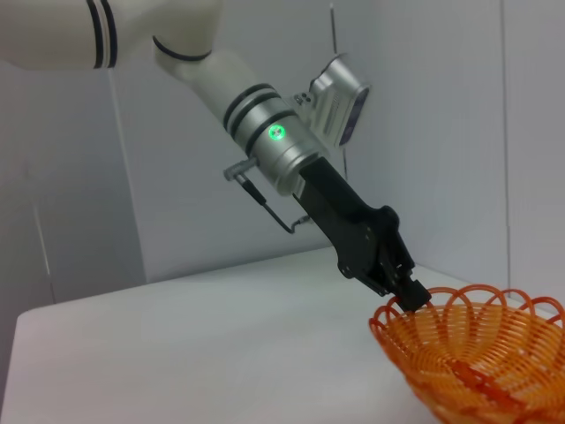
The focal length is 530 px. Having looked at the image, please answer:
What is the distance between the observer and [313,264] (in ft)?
3.13

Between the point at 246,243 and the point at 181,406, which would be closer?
the point at 181,406

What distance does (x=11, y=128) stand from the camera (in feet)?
3.99

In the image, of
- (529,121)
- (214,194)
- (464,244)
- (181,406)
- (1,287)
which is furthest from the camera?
(1,287)

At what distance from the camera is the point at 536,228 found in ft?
2.13

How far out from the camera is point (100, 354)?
66.9 centimetres

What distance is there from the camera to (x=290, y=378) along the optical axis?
0.56 metres

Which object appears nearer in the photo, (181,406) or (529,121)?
(181,406)

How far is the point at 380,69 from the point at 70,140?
2.500ft

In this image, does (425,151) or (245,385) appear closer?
(245,385)

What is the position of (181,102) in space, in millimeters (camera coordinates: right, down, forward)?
(-185, -193, 930)

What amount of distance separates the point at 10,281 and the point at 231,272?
2.081 ft

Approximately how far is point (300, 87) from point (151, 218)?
1.206 ft

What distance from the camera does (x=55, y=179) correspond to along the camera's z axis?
1263 millimetres

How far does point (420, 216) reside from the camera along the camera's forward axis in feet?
2.83

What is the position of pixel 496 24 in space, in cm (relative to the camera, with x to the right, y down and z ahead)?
(25.0, -22.7, 64.9)

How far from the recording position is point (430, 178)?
82.2cm

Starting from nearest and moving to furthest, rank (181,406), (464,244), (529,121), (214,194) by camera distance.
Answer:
(181,406) → (529,121) → (464,244) → (214,194)

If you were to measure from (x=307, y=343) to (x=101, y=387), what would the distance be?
0.768ft

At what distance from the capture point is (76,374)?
2.030ft

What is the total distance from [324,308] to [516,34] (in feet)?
1.36

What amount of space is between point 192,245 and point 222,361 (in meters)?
0.39

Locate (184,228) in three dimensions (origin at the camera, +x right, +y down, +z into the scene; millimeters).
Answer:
(-186, 28, 963)
